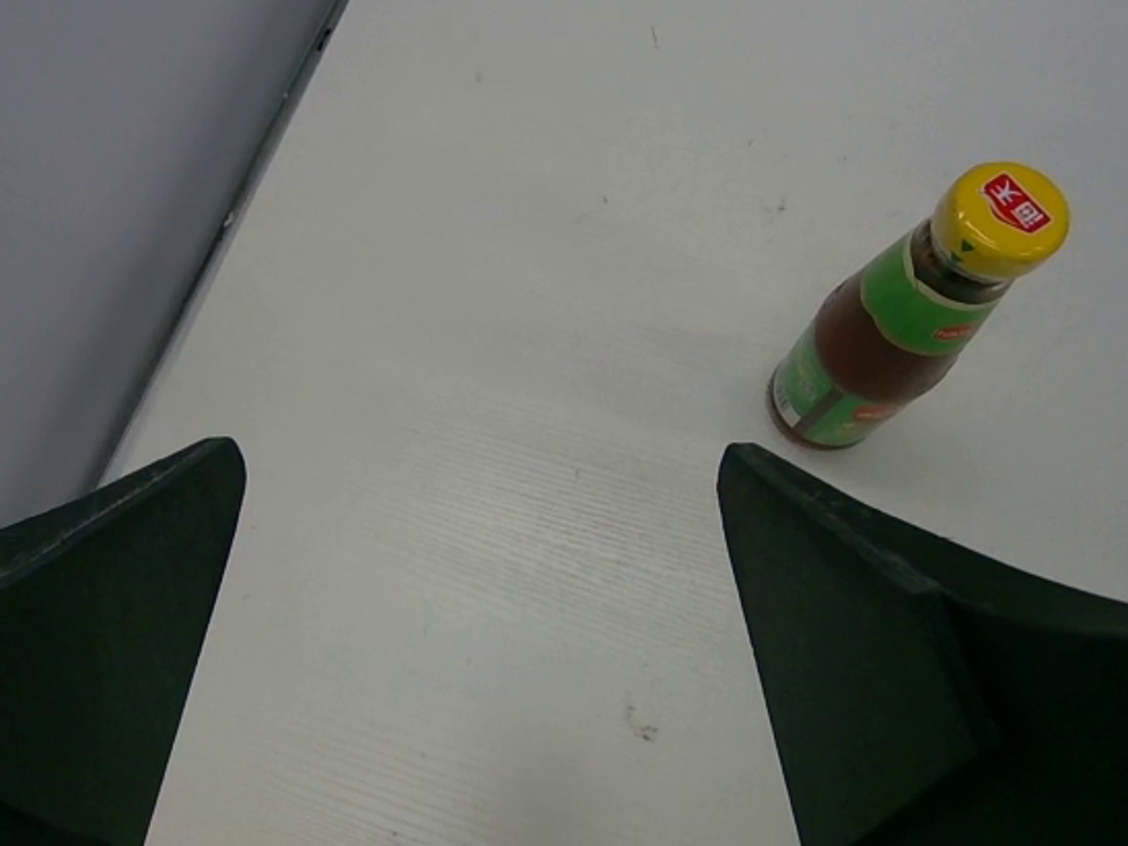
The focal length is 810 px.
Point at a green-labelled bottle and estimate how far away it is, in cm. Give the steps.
Location: (914, 318)
Edge pixels: (872, 262), (959, 349)
Apparent span = sqrt((959 - 872)**2 + (349 - 262)**2) = 123 px
Real span ~ 4.0 cm
Distance from the camera = focal length * real span / apparent span = 810 * 4.0 / 123 = 26.3 cm
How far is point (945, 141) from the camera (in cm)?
44.0
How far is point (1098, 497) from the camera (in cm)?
37.0
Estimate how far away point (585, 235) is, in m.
0.436
